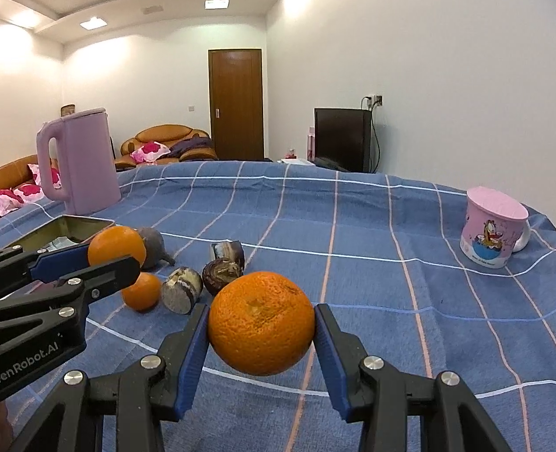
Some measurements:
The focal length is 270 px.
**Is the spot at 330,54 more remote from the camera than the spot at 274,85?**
Nope

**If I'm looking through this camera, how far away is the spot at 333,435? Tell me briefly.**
About 0.4 feet from the camera.

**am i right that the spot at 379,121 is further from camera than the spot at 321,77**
Nope

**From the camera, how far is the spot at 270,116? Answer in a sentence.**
The spot at 270,116 sits about 13.6 feet away.

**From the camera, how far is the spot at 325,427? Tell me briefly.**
0.4 feet.

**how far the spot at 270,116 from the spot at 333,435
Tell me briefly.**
About 14.7 feet, straight-line.

